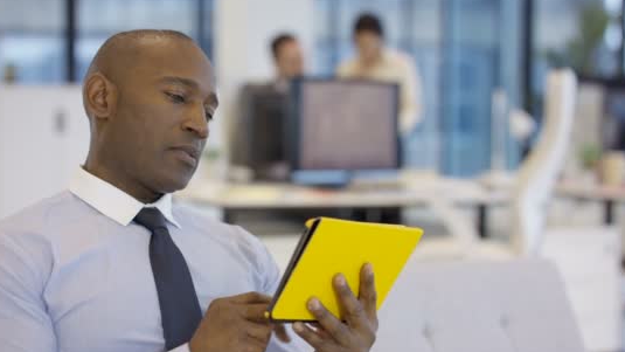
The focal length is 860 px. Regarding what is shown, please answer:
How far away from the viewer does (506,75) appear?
8.79 meters

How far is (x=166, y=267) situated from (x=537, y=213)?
252cm

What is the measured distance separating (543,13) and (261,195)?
5898 mm

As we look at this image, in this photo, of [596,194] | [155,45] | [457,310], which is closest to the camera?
[155,45]

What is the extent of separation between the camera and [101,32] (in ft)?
32.1

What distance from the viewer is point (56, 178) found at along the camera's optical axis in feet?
15.0

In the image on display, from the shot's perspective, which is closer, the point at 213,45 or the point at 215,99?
the point at 215,99

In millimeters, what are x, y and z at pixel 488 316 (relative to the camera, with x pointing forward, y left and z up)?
(1716, -352, -280)

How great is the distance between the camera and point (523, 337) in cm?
172

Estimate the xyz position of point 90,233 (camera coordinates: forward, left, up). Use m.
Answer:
(1.24, 0.32, -0.08)

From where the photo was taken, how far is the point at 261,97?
162 inches

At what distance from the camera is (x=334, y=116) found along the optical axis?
146 inches

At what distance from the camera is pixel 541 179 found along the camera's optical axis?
136 inches

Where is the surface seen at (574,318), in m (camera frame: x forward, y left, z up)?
(1.79, -0.55, -0.30)

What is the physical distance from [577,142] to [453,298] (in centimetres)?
390

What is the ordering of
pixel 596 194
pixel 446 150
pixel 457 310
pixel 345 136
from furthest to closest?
pixel 446 150 → pixel 596 194 → pixel 345 136 → pixel 457 310

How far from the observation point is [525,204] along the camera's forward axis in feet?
11.3

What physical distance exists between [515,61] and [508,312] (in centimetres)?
728

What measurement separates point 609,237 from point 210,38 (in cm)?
679

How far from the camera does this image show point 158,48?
126 cm

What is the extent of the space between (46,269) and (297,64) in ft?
10.6

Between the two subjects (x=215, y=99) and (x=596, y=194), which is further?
(x=596, y=194)
